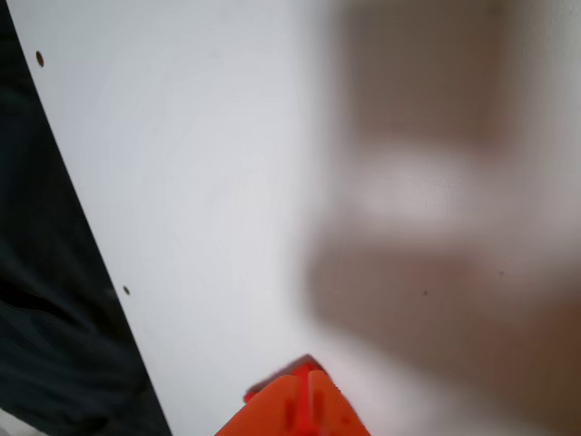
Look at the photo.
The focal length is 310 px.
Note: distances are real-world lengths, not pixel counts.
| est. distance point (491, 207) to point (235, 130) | 90 millimetres |
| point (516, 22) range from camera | 71 millimetres |
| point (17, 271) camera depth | 322 millimetres |
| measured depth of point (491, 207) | 89 millimetres |
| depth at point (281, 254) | 137 millimetres |
